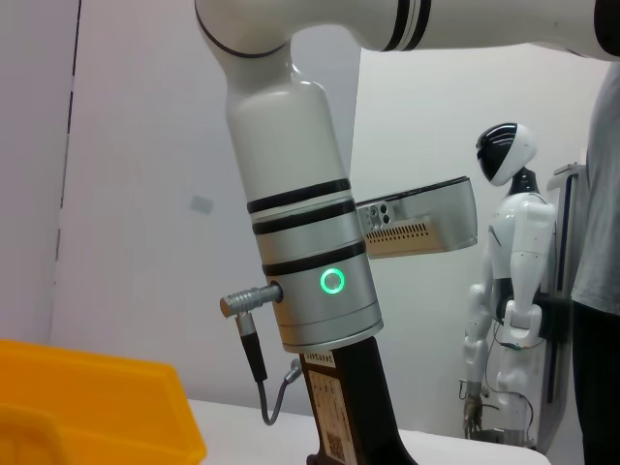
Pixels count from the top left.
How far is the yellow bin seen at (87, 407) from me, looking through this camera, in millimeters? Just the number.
463

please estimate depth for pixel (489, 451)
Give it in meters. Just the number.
0.679

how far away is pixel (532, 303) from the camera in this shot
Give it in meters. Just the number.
1.752

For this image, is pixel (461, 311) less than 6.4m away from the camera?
yes

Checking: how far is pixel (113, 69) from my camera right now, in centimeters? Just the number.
82.8

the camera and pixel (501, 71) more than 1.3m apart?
yes

